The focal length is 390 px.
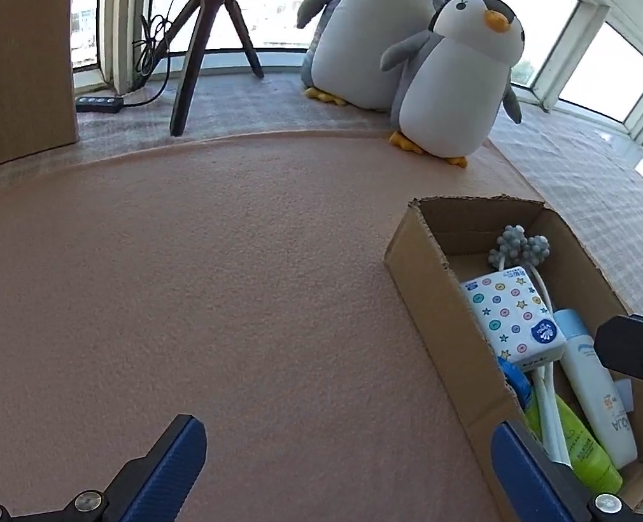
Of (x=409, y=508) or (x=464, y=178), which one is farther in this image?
(x=464, y=178)

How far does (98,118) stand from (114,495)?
45.0 cm

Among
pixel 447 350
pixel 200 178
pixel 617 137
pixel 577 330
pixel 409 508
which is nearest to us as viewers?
pixel 409 508

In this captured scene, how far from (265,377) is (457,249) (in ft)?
0.67

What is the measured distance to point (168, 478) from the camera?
0.260 ft

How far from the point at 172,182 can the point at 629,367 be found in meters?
0.35

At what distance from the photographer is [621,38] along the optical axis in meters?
0.75

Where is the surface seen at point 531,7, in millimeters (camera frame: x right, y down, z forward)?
(427, -564, 623)

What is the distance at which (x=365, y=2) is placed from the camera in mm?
404

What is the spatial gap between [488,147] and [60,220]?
54.4 cm

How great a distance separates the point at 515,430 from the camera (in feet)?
0.29

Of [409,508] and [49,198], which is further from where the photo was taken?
[49,198]

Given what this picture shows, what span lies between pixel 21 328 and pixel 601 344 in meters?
0.32

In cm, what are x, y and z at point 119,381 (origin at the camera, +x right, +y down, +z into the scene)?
(-12.5, 6.9, 20.9)

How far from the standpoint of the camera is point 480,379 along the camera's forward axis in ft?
0.69

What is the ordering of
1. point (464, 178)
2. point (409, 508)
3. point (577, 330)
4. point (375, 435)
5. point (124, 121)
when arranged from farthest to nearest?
point (464, 178) > point (124, 121) > point (577, 330) > point (375, 435) > point (409, 508)

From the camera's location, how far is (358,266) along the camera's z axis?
1.015 feet

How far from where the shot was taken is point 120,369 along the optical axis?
0.21 m

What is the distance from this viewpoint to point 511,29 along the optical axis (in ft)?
1.09

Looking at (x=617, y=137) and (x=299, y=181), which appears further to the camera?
(x=617, y=137)

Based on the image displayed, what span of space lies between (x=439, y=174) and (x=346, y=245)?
0.18 meters

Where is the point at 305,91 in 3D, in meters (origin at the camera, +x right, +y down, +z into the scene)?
(-0.024, -0.232, 0.499)

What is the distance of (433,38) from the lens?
0.37m
